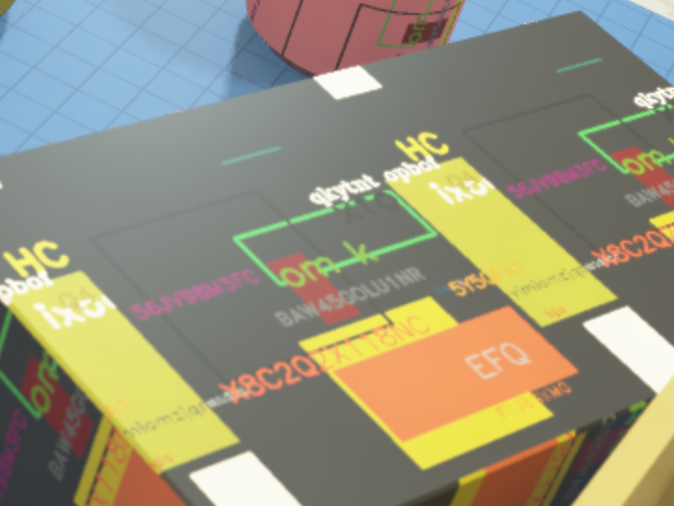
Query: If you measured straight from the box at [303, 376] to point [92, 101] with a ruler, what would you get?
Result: 20.9 cm.
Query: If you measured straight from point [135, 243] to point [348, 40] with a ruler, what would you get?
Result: 21.3 cm.
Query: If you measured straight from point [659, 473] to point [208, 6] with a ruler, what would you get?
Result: 30.7 cm.
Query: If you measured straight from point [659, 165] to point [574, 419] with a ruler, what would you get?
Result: 10.5 cm.
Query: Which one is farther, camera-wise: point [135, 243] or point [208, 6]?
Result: Point [208, 6].
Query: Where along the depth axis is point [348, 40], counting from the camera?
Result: 66.6 cm.
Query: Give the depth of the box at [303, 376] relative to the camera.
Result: 45.1 cm.
